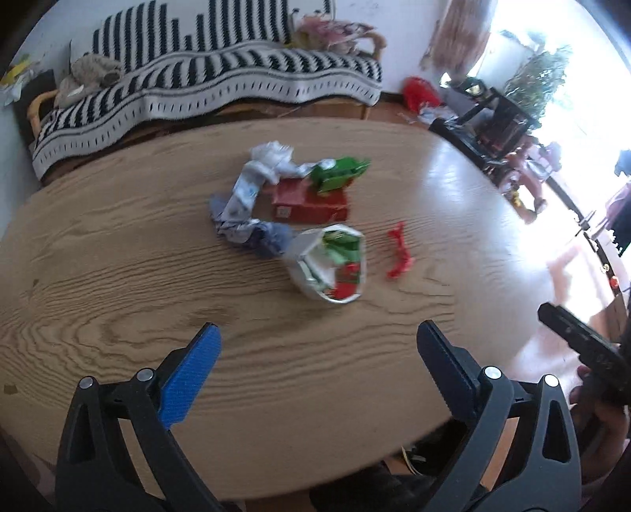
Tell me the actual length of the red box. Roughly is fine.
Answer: 85mm
